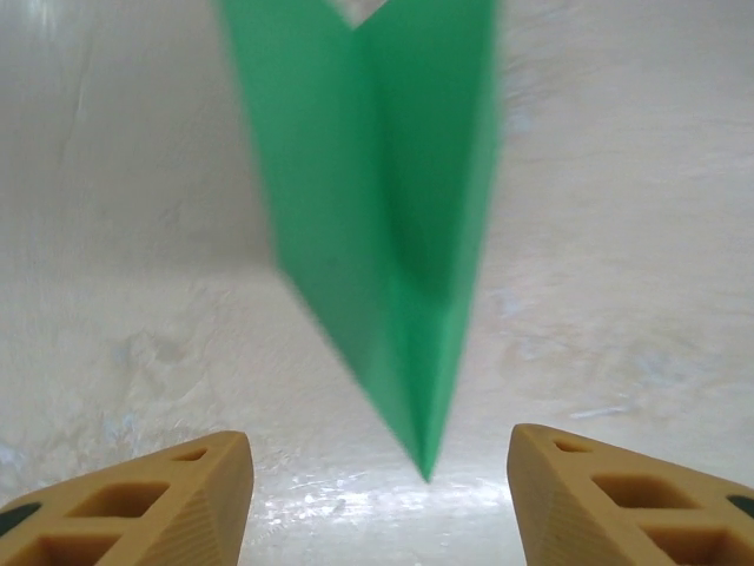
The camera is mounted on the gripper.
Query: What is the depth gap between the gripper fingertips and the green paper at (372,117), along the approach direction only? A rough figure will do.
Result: Approx. 5 in.
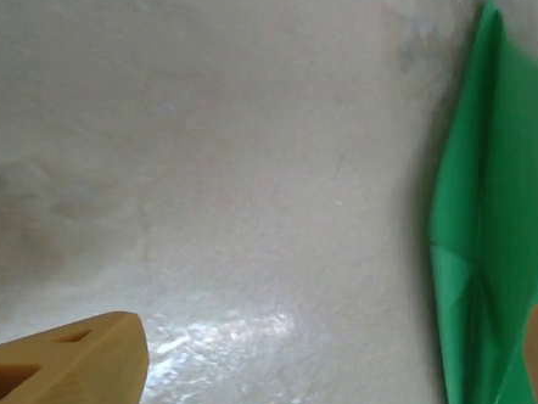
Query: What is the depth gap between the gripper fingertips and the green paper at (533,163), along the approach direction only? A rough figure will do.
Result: Approx. 3 in.
